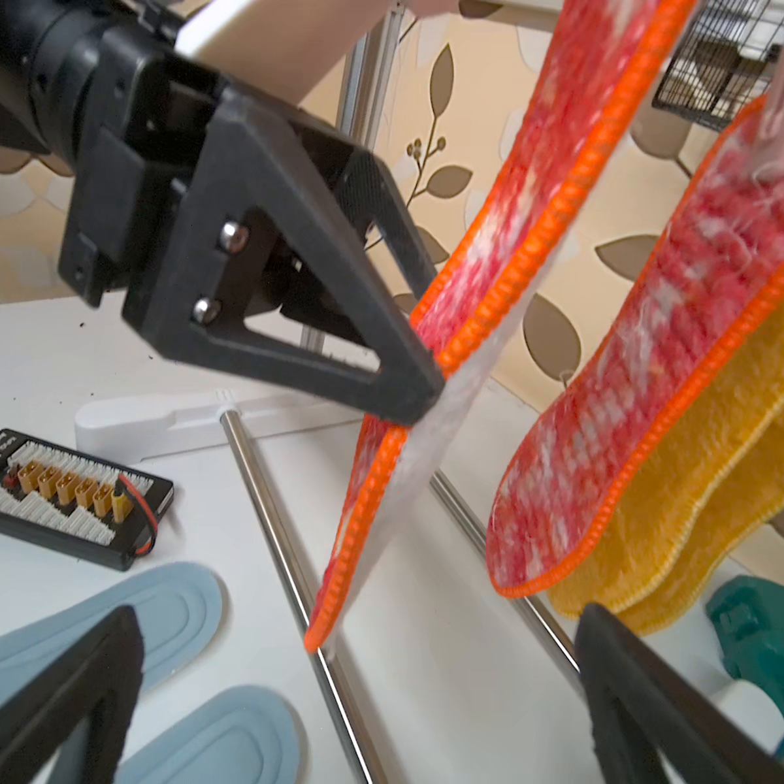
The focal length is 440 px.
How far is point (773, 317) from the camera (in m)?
0.138
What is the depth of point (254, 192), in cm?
10.0
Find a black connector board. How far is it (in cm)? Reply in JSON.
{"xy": [29, 488], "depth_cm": 32.1}
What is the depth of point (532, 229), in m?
0.106
